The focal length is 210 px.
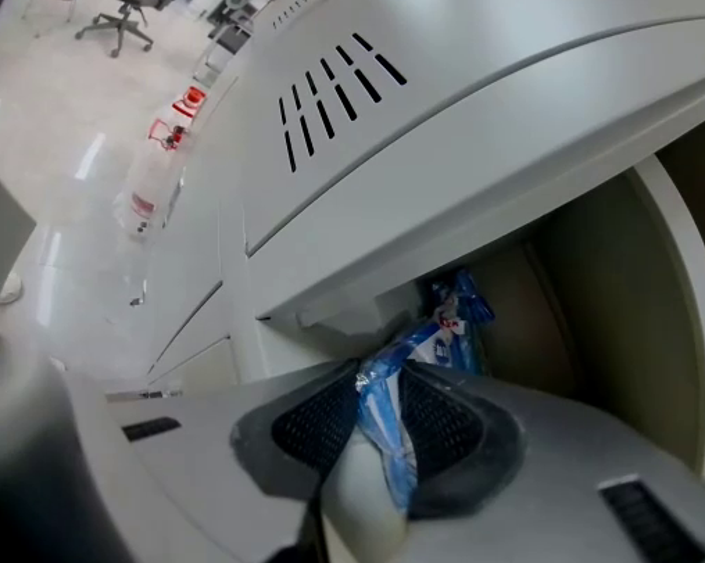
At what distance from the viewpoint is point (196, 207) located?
0.566 ft

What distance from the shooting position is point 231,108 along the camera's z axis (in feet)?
0.519

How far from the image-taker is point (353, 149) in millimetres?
63

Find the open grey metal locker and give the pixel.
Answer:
[608,302]

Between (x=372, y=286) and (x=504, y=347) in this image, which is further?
(x=504, y=347)

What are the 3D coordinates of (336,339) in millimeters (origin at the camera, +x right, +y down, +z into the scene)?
(-10, 34, 125)

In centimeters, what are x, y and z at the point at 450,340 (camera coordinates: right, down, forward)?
(9.6, 6.1, 19.4)

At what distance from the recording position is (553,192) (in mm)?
39

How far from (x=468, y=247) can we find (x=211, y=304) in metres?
0.146

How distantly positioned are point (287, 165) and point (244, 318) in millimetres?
74

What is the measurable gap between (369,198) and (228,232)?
0.097 meters

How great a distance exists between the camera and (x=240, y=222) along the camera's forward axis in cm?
10.6

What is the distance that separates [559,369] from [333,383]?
439mm

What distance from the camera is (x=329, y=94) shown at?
7.2 centimetres

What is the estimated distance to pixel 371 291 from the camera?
0.079 meters

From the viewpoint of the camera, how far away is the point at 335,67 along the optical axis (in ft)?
0.236

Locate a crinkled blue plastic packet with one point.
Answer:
(439,340)

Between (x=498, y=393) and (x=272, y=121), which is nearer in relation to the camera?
(x=498, y=393)

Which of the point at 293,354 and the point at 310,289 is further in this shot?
the point at 293,354
